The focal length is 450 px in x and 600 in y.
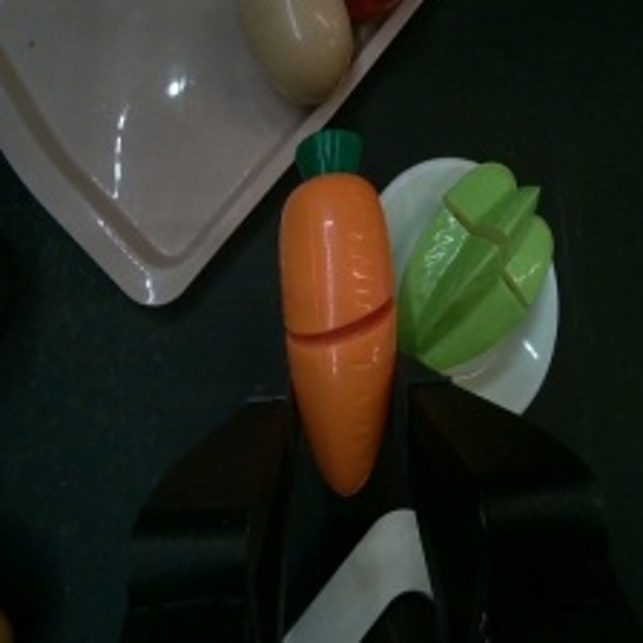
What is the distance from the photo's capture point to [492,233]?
0.17 metres

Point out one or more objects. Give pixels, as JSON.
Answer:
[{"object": "orange carrot", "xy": [340, 340]}]

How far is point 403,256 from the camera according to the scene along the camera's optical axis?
21.1 centimetres

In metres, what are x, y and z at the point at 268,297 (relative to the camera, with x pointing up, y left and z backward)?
(0.009, 0.025, -0.213)

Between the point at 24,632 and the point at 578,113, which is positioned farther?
the point at 578,113

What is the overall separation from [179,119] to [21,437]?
0.417ft

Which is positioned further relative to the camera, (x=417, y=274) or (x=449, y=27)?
(x=449, y=27)

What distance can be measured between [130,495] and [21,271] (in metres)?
0.09

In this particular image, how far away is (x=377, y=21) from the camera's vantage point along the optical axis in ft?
0.72

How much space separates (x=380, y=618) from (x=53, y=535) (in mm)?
141

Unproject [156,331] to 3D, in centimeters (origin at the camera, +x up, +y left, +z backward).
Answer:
(-0.3, 7.5, -20.6)

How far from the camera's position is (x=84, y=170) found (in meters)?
0.20

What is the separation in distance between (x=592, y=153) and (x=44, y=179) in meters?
0.27

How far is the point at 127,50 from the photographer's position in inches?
8.30

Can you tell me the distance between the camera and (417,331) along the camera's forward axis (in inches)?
7.25

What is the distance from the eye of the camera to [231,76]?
215 mm

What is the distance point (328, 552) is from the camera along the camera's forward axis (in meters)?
0.20
